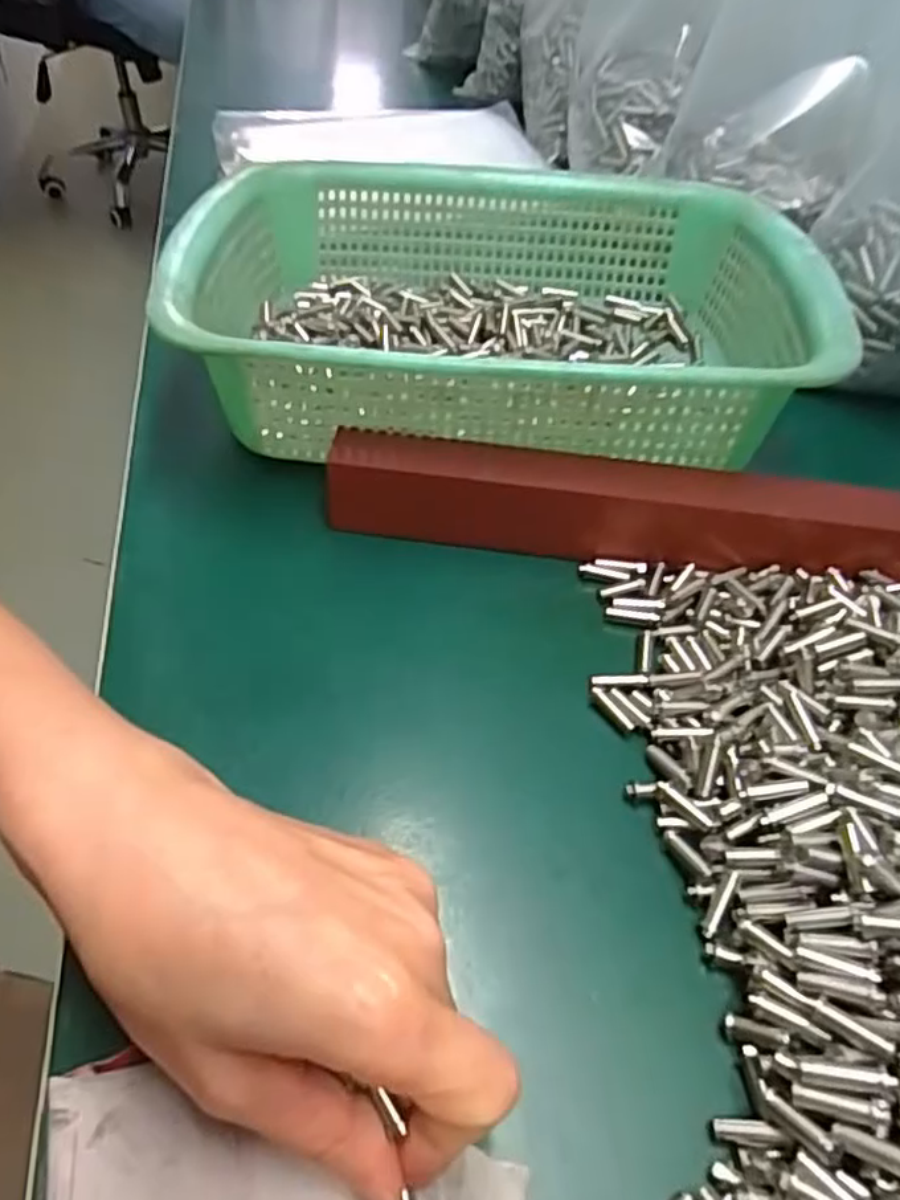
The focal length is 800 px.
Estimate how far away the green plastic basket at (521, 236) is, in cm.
40.7
